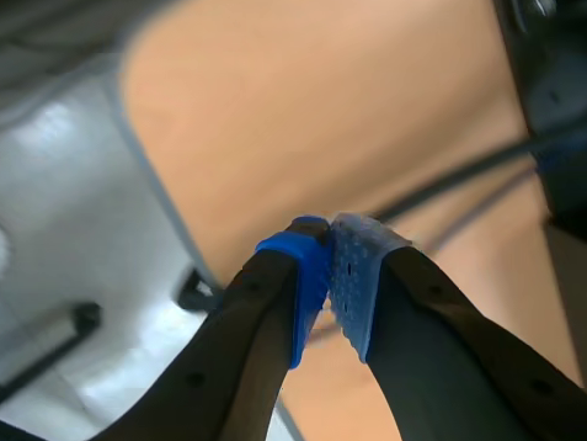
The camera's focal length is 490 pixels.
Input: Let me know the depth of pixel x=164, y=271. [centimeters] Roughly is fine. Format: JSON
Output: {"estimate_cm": 114}
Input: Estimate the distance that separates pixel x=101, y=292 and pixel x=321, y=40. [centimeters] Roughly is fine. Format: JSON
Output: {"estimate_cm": 101}
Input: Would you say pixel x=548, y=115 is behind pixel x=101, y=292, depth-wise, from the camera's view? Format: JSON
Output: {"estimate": false}
